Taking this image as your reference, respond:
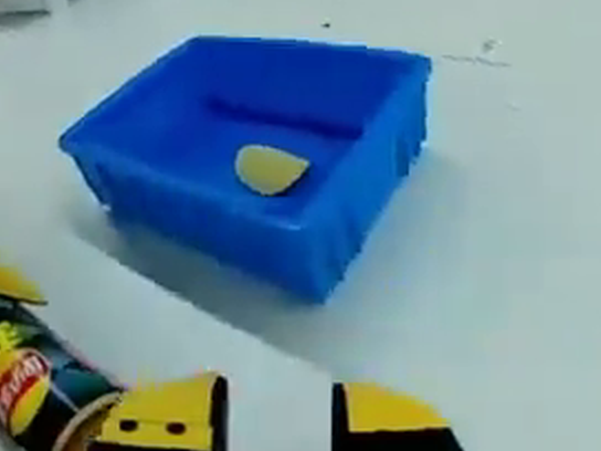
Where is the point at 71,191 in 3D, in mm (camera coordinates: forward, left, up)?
(394, 211, 26)

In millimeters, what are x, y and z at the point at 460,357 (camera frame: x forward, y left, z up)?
(227, -83, -70)

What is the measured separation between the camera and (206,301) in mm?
285

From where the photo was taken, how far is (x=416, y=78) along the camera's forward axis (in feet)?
0.908

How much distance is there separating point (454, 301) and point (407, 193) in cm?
9.3

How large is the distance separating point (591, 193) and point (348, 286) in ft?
0.589

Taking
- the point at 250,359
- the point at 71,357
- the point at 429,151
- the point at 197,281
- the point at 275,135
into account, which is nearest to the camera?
the point at 71,357

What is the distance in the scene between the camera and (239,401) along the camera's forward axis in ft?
0.771

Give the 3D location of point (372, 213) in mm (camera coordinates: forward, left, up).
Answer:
(285, -44, 7)

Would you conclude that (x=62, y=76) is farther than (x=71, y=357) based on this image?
Yes

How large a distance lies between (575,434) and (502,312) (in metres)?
0.082

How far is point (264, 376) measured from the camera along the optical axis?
242mm

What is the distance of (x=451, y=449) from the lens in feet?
0.266

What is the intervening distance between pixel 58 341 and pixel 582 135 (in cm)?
38.4

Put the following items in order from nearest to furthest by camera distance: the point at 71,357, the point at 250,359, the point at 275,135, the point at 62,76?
the point at 71,357, the point at 250,359, the point at 275,135, the point at 62,76

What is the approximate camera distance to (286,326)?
262 millimetres

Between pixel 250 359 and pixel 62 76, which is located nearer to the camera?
pixel 250 359

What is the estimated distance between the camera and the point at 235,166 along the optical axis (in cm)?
36.5

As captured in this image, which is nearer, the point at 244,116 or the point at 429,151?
the point at 429,151

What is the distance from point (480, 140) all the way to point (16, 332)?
1.110ft

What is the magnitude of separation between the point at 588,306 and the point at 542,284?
1.25 inches

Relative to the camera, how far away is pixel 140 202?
306 mm

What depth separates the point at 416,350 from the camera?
23.6cm
